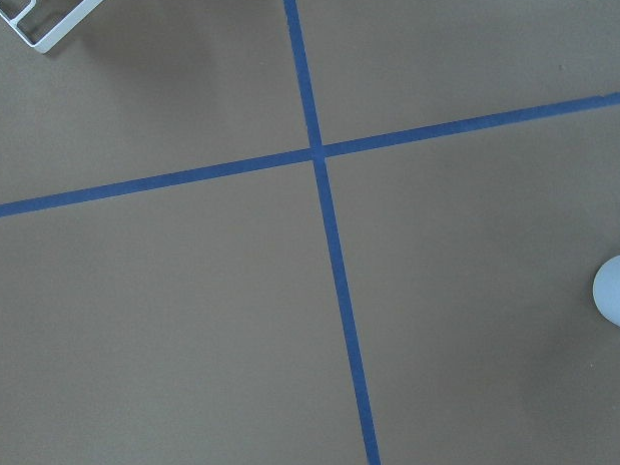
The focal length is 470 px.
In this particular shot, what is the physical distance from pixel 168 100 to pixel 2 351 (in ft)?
0.799

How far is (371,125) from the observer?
14.76 inches

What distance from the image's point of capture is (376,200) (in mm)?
375

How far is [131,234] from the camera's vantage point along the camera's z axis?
14.74 inches

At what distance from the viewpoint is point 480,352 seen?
37.4 centimetres

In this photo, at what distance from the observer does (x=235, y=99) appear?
0.375 meters

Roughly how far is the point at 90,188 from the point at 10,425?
20.3cm

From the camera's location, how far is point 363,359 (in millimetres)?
375

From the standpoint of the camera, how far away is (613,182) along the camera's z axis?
1.228 ft

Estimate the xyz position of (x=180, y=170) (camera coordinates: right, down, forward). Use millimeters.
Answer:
(-104, -50, 375)

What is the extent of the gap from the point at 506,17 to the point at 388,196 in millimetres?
173

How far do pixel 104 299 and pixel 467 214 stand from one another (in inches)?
11.78

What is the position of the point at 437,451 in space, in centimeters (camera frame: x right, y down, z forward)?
(10.2, 17.6, 37.4)

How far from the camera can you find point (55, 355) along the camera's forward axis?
0.374 m

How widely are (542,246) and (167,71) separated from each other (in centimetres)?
33.2

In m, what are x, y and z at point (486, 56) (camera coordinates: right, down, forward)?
(0.141, -0.141, 0.375)

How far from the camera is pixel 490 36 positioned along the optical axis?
37.5 centimetres

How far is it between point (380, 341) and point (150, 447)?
0.669 feet
